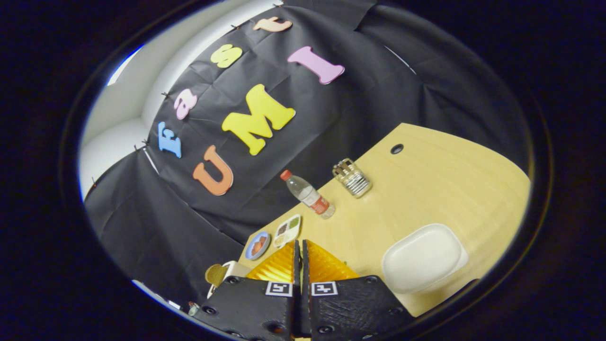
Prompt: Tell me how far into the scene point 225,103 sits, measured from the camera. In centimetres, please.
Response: Its depth is about 70.3 centimetres.

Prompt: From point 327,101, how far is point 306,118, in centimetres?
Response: Best guess: 15.1 centimetres.

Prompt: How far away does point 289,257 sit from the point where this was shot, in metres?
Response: I'd say 0.103 metres.

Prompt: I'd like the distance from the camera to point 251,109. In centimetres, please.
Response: 72.3 centimetres or so.

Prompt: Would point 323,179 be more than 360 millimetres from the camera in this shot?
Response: yes

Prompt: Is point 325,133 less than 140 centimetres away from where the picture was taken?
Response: yes

